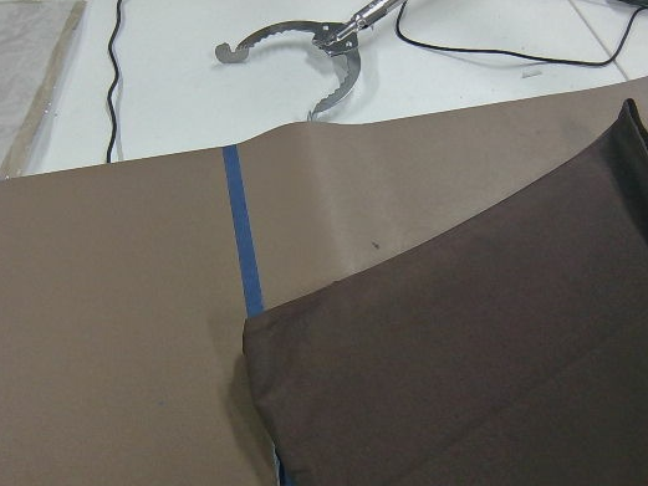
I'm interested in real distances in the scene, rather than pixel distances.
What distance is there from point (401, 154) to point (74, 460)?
0.884 feet

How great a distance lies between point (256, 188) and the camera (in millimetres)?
383

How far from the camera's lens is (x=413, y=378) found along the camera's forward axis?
1.009 feet

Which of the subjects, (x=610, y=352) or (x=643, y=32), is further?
(x=643, y=32)

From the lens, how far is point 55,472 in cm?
28.3

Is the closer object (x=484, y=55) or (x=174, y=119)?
(x=174, y=119)

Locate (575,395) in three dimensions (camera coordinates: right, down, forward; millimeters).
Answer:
(132, 81, 301)

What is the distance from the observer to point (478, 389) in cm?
30.3

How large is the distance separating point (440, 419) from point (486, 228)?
128 mm

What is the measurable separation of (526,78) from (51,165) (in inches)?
18.65

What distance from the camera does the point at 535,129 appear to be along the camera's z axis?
410 millimetres

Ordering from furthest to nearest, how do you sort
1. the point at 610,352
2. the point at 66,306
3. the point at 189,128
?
1. the point at 189,128
2. the point at 66,306
3. the point at 610,352

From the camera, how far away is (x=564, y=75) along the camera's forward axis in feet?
1.969

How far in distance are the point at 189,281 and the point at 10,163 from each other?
0.951 ft

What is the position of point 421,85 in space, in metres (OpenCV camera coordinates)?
(0.099, -0.161, 0.595)

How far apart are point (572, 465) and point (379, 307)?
12.7cm

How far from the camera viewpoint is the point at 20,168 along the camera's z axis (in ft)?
1.725

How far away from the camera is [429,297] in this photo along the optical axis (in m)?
0.335

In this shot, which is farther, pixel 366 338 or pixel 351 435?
pixel 366 338

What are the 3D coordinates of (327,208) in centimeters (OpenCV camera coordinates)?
(0.2, -2.2, 37.2)

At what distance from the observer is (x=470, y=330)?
0.323 meters

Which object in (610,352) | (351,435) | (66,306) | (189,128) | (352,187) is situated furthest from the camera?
(189,128)

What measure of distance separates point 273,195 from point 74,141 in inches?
10.94
